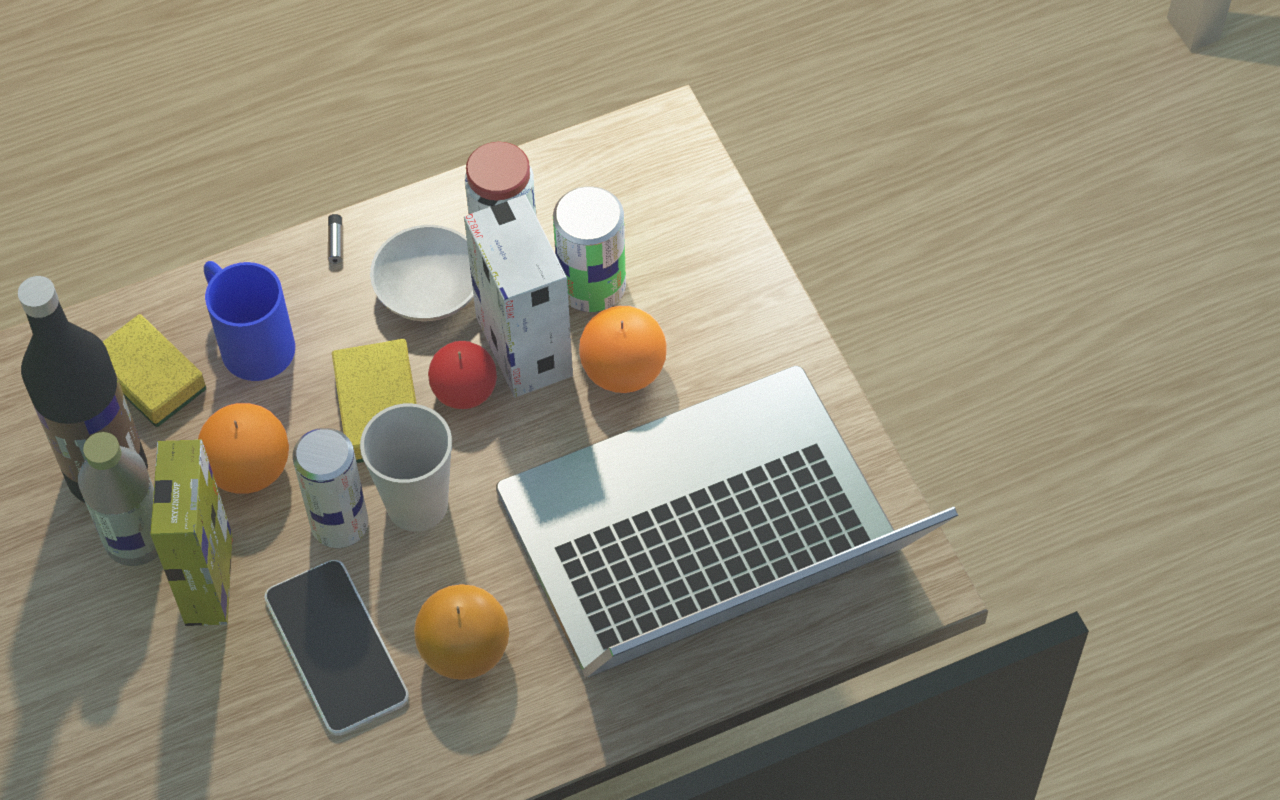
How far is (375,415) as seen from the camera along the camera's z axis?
2.23 metres

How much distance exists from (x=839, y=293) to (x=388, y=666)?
3.841 feet

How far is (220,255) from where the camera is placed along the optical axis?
2457 mm

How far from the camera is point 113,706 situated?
7.259 feet

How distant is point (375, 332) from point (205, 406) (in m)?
0.17

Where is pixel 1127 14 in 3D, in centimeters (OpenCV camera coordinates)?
(66.7, -52.7, 345.2)

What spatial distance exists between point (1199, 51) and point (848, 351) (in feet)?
2.25

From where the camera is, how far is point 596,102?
11.107ft

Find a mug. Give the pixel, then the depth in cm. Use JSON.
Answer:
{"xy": [249, 319], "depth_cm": 241.3}

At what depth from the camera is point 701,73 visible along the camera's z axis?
3408 millimetres

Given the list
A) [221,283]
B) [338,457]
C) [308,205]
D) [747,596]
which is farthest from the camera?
[308,205]

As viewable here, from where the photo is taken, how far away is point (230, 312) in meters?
2.39

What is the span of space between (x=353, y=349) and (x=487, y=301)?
0.14 metres

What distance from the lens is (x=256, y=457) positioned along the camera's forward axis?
226.5 centimetres

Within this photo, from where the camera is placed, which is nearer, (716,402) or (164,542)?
(164,542)

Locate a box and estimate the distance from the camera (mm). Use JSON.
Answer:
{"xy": [192, 532], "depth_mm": 2102}

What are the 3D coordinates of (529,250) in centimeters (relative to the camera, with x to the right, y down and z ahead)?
(-9.9, -13.3, 225.2)

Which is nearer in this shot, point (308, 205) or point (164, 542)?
point (164, 542)

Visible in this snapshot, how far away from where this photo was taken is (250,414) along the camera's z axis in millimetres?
2278
